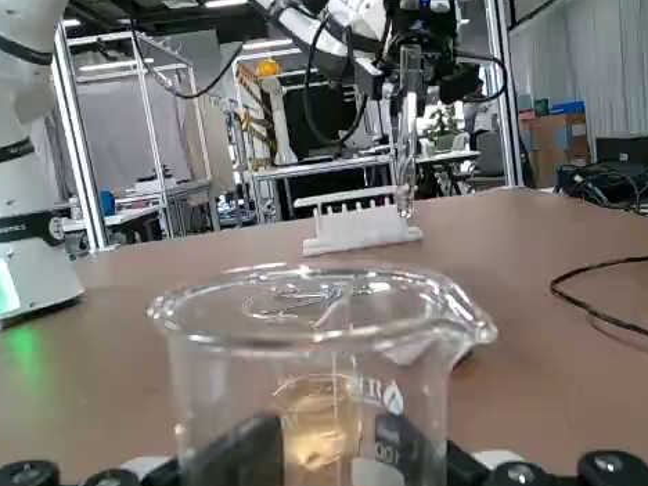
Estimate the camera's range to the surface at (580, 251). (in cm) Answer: Around 71.3 cm.
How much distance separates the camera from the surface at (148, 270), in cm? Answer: 107.0 cm or so.
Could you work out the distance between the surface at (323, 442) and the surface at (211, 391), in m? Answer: Around 0.025 m.
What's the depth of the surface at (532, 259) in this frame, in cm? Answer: Around 70.5 cm.
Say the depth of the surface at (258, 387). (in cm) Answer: 10.5 cm or so.
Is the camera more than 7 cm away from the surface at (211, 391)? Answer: Yes.
